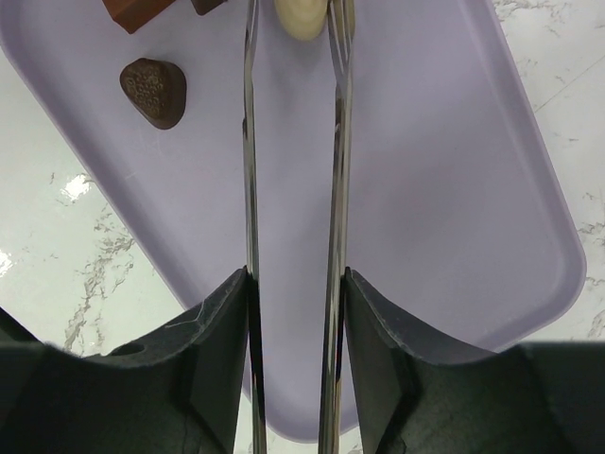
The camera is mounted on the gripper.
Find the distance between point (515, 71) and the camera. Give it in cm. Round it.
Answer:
20 cm
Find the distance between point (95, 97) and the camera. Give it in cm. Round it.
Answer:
19 cm
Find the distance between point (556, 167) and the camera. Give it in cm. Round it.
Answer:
22 cm
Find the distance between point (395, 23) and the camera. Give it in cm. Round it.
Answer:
19 cm
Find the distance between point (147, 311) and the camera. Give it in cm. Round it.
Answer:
22 cm
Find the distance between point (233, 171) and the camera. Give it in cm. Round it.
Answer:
20 cm
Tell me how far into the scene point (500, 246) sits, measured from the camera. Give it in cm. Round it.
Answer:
23 cm
